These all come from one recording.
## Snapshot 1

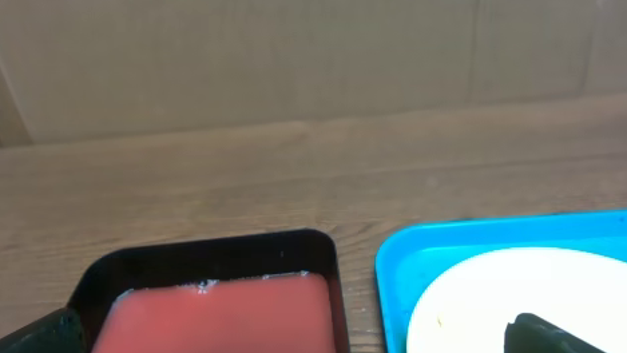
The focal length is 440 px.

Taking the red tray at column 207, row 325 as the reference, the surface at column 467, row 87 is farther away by 283 mm.
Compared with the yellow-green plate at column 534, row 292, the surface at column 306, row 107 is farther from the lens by 319 mm.
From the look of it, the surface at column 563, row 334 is 82 mm from the camera.
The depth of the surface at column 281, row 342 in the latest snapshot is 290 mm.
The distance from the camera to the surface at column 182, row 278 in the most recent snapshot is 343 mm.
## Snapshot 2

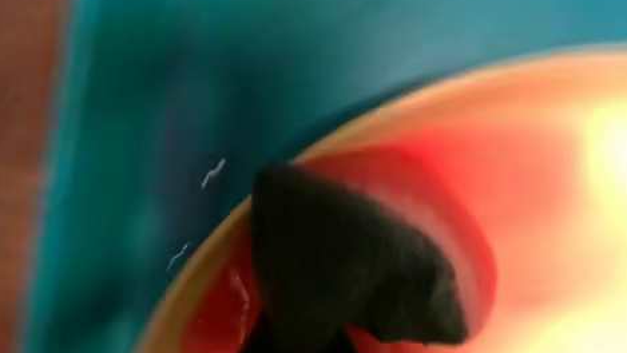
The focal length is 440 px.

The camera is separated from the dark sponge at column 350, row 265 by 82 mm.
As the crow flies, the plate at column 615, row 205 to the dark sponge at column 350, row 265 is 61 mm.
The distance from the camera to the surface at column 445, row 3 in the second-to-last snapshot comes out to 540 mm.
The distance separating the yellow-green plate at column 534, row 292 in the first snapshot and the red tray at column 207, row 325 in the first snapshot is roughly 229 mm.
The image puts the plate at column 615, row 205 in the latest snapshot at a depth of 96 mm.
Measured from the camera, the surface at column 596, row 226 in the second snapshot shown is 97 mm away.
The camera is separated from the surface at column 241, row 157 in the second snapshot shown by 98 mm.
